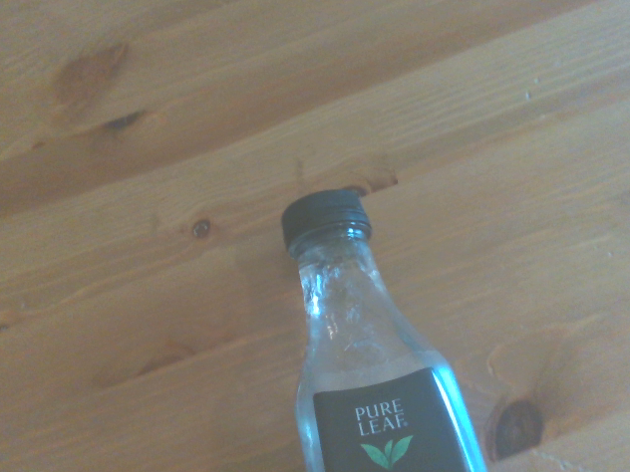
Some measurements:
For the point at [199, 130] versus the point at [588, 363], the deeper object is the point at [199, 130].
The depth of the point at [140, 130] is 34 cm.
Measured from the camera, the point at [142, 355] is 30 cm away.
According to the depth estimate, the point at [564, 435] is 28 cm from the camera.
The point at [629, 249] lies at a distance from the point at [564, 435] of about 10 cm.
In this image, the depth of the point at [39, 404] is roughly 29 cm.
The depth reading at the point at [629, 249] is 30 cm.
